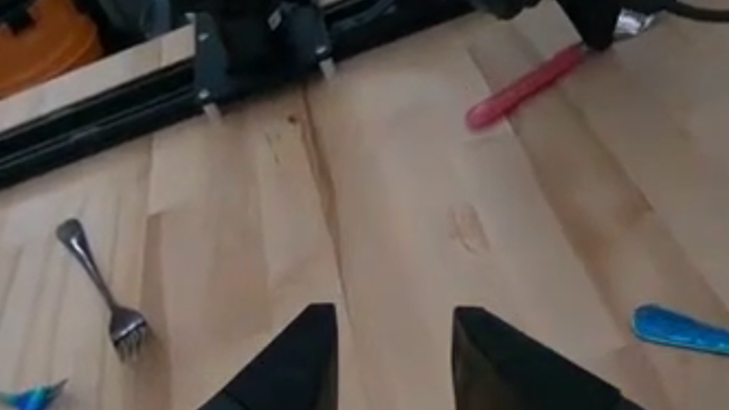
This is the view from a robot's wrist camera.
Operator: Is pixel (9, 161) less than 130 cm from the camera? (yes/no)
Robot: Yes.
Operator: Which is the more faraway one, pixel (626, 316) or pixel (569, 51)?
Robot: Pixel (569, 51) lies farther out.
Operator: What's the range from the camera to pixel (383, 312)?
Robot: 41.0 cm.
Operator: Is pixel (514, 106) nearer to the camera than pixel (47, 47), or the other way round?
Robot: Pixel (514, 106) is the nearer one.
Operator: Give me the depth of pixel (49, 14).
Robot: Roughly 242.5 cm from the viewpoint.
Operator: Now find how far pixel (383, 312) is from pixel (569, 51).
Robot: 25.4 cm
